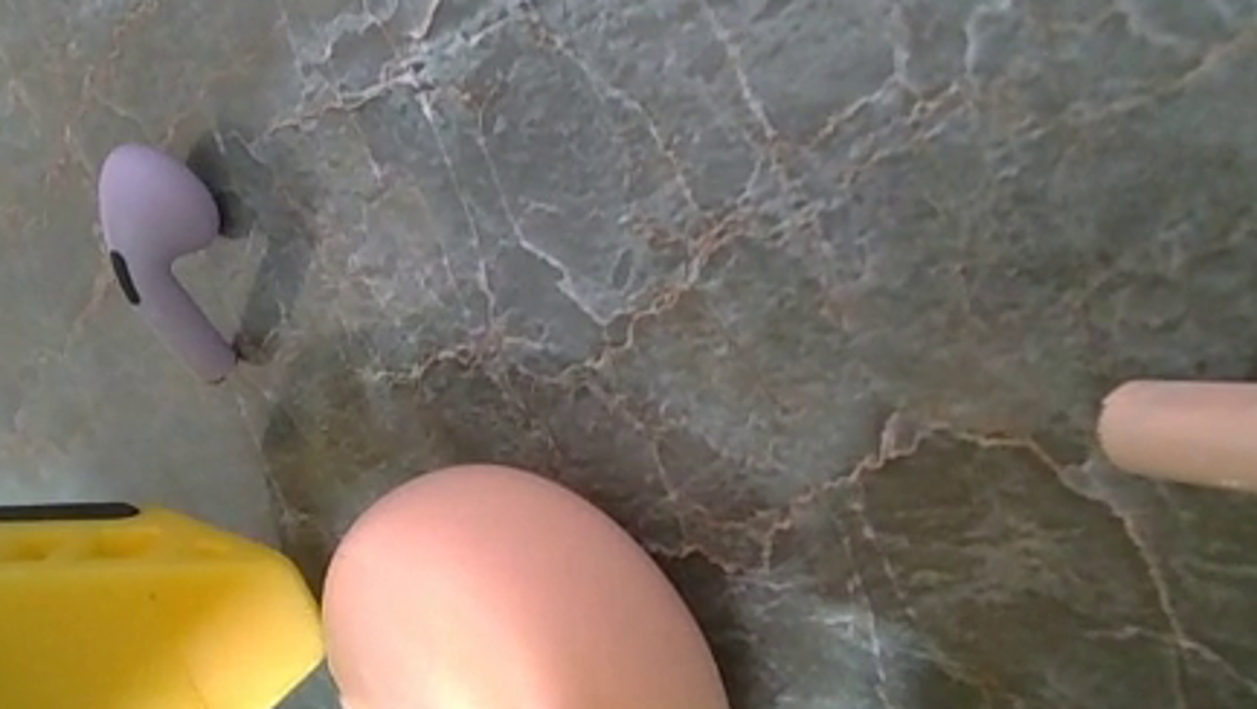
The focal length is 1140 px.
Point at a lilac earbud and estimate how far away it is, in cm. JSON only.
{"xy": [161, 216], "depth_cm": 13.9}
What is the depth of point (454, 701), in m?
0.10
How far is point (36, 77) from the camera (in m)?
0.17
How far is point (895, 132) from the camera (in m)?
0.08
